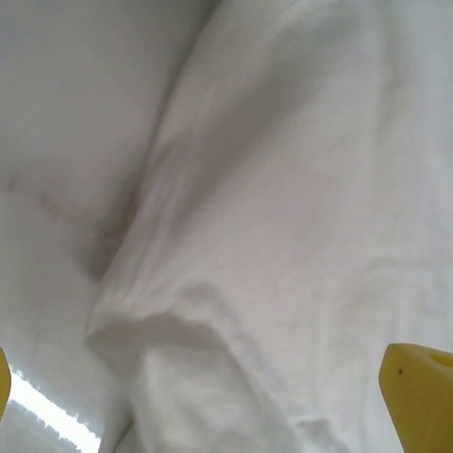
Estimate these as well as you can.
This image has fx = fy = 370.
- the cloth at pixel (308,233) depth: 21.9cm
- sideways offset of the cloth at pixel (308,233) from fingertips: right: 6.8cm
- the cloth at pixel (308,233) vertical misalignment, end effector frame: down: 2.7cm
